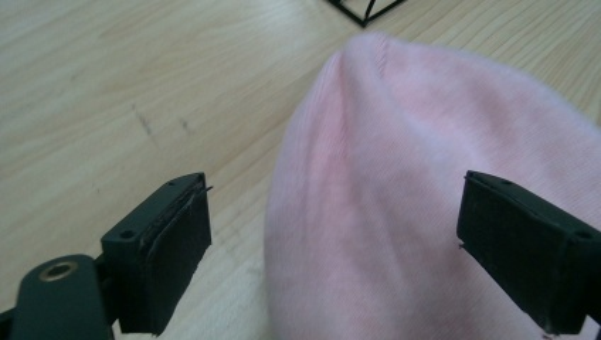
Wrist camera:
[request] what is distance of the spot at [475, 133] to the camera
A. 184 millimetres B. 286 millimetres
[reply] A
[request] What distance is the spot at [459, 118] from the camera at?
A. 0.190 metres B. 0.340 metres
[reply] A
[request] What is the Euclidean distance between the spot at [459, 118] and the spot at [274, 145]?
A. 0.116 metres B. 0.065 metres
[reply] A
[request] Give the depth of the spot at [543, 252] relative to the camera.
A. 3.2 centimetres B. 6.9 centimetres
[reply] B
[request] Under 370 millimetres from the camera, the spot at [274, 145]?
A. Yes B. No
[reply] A
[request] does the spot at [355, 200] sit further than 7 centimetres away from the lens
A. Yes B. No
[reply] A
